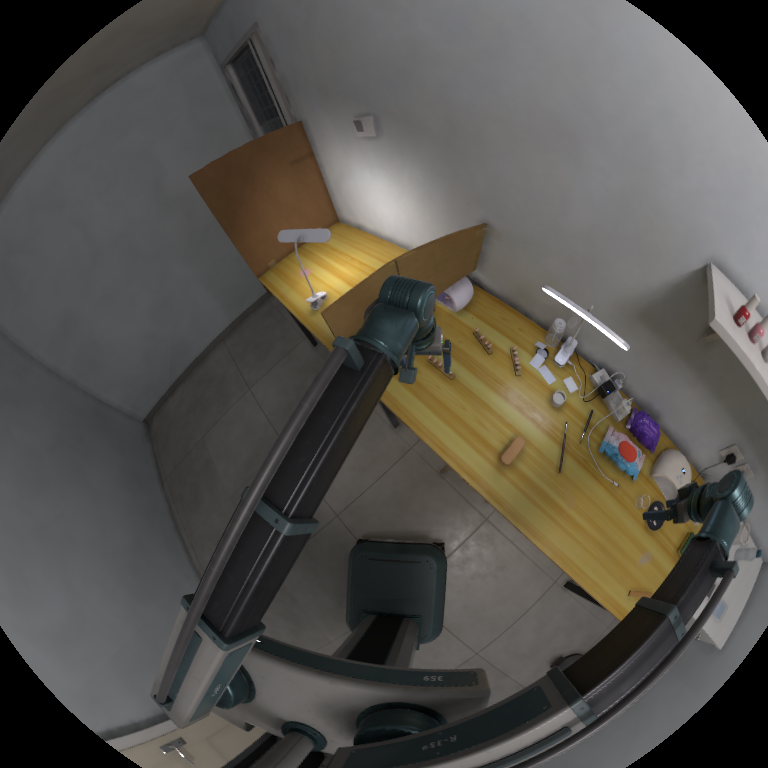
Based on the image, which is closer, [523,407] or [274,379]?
[523,407]

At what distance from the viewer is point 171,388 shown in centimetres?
217.6

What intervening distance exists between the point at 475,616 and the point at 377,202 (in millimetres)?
2192

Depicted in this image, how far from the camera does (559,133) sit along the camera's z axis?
345 millimetres

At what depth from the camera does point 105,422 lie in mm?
1504

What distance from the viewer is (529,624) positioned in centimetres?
93.8

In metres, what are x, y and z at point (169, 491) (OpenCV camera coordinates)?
(-1.862, 0.933, 1.731)

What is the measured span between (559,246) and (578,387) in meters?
0.472

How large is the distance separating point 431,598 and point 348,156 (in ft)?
6.741

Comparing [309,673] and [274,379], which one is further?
[274,379]

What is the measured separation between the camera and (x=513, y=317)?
0.948m

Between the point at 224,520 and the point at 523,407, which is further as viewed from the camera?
the point at 224,520

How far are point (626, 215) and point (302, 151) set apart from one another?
4.782 feet

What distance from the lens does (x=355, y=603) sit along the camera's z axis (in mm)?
997

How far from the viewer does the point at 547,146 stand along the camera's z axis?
1.309ft

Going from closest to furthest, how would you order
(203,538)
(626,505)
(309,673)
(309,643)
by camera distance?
1. (309,673)
2. (626,505)
3. (309,643)
4. (203,538)

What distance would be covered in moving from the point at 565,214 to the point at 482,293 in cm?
52.0

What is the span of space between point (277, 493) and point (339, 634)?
1.603m

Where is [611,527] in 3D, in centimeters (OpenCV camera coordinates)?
(70.6, 44.5, 55.5)

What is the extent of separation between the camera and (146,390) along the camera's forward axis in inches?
77.22

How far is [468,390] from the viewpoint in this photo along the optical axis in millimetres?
861

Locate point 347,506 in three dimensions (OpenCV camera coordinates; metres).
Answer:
(-0.212, 0.712, 1.471)

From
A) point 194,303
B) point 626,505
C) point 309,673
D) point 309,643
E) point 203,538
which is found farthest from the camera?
point 194,303
